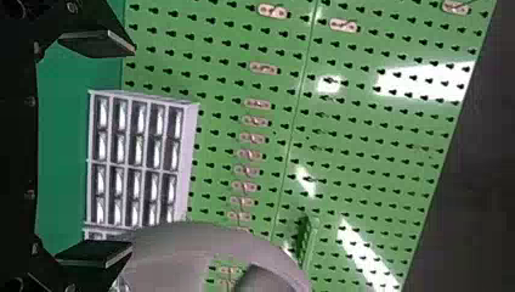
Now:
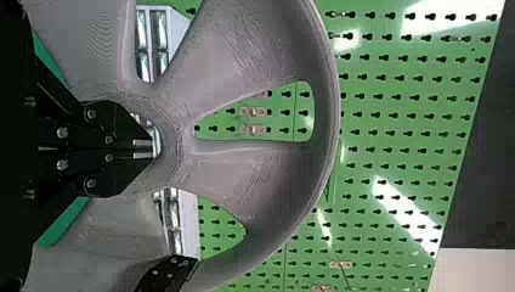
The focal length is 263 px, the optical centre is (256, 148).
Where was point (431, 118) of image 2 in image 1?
[397, 195]
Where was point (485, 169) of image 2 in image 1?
[437, 237]
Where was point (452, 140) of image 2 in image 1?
[412, 214]
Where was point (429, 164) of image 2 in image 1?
[392, 232]
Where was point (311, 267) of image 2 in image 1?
out of view
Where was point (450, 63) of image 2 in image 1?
[415, 153]
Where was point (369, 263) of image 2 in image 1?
out of view
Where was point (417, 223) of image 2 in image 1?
[378, 280]
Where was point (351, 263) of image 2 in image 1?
out of view
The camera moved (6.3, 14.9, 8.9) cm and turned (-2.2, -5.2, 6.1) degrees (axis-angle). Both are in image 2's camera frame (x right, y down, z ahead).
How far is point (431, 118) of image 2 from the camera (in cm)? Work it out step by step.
In image 1: (397, 195)
Lens distortion: small
Corrected for the turn = (397, 195) rotated by (2.2, 5.2, -6.1) degrees = (432, 170)
Disparity in y = 170 - 118 = 52 px
Pixels from centre = 170 - 148 = 22 px
Depth = (focal length * move down - pixels from centre * move ahead) / disparity = (263 * 14.9 - 22 * 8.9) / 52 = (3918.7 - 195.8) / 52 = 3722.9 / 52 = 71.6 cm
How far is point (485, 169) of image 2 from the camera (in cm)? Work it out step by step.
In image 1: (437, 237)
Lens distortion: small
Corrected for the turn = (437, 237) rotated by (2.2, 5.2, -6.1) degrees = (481, 210)
Disparity in y = 210 - 169 = 41 px
Pixels from centre = 210 - 148 = 62 px
Depth = (focal length * move down - pixels from centre * move ahead) / disparity = (263 * 14.9 - 62 * 8.9) / 41 = (3918.7 - 551.8) / 41 = 3366.9 / 41 = 82.1 cm
